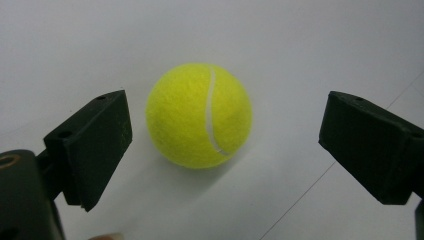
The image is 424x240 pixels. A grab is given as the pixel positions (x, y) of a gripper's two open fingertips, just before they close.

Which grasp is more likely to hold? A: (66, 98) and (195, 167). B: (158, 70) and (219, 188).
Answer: B

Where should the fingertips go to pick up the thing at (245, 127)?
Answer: [[132, 101], [261, 142]]

